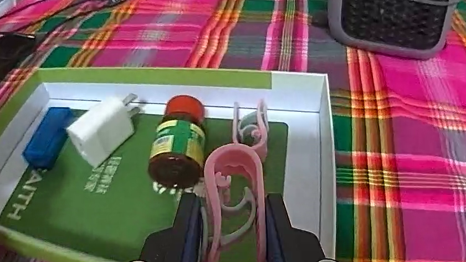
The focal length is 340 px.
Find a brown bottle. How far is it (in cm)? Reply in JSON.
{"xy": [177, 148], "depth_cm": 18.8}
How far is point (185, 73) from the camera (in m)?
0.237
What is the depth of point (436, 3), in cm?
22.9
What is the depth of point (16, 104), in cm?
24.1
